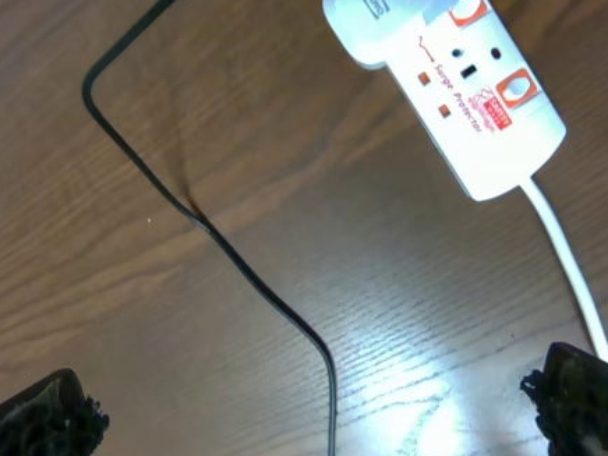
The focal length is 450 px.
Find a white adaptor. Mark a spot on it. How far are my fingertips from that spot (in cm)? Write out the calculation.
Where the fingertips would meet: pixel (297, 398), depth: about 9.5 cm
White adaptor: pixel (449, 53), depth: about 25.7 cm
Forward = object depth - fingertip depth = 25.7 - 9.5 = 16.2 cm
Right of the fingertips: about 8.7 cm
Down from the fingertips: about -13.7 cm
Distance = sqrt(forward^2 + right^2 + down^2) = sqrt(16.2^2 + 8.7^2 + (-13.7)^2) = 22.9 cm
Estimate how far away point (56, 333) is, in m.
0.377
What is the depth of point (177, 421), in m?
0.370
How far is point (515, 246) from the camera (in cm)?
29.5
